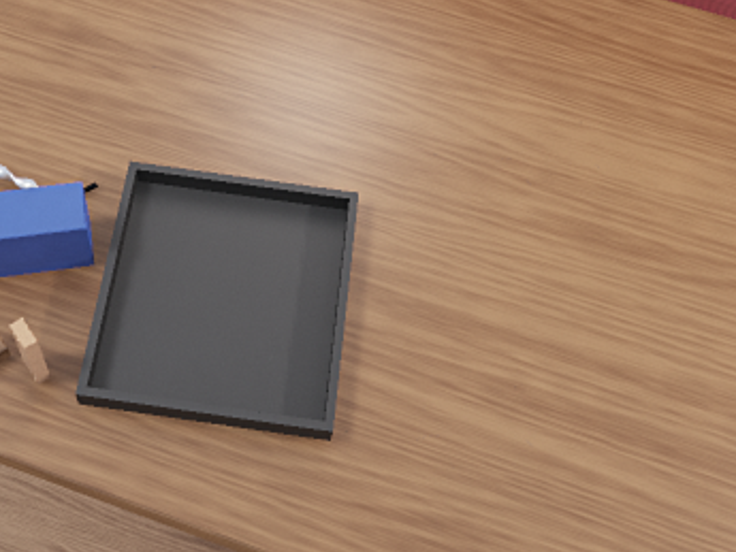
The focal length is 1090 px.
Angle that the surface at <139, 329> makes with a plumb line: 90 degrees
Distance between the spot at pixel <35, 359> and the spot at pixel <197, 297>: 0.14 metres
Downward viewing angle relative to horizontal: 64 degrees
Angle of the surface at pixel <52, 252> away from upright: 0 degrees
